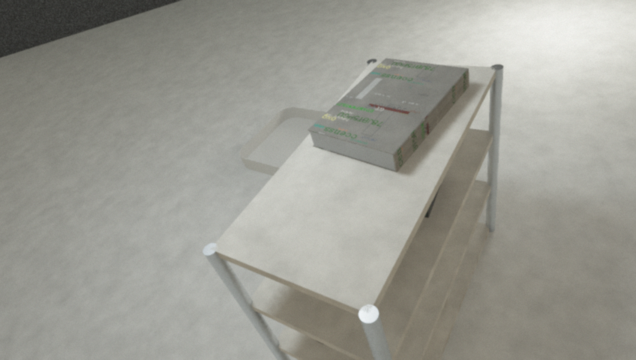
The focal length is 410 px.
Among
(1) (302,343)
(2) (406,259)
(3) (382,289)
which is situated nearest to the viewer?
(3) (382,289)

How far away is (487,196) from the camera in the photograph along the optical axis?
89.4cm

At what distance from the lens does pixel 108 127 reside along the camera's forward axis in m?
1.944

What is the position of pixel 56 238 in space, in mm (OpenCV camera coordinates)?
(-894, 199, 1411)

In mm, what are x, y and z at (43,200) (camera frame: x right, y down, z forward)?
(-1073, 81, 1611)

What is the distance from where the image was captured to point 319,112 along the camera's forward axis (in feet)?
4.931

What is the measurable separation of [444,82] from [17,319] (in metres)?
1.298

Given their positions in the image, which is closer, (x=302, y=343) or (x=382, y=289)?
(x=382, y=289)

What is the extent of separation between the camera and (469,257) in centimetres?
94.6

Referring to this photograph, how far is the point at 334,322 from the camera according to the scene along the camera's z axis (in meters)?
0.598

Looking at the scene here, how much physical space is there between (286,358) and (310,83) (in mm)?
1248

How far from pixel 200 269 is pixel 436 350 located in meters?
0.654

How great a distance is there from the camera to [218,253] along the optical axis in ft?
1.844

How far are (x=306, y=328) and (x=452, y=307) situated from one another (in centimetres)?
40.5

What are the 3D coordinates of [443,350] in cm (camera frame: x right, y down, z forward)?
(24.9, 33.9, 81.9)

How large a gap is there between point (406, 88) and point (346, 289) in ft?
1.199

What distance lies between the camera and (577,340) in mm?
777

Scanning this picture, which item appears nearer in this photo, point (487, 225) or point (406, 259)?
point (406, 259)

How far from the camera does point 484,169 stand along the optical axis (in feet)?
3.794

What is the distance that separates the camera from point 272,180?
646 millimetres

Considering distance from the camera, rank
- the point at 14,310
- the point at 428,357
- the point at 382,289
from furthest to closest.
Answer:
the point at 14,310 → the point at 428,357 → the point at 382,289

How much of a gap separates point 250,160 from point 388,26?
3.553ft

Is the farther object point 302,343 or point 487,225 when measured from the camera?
point 487,225
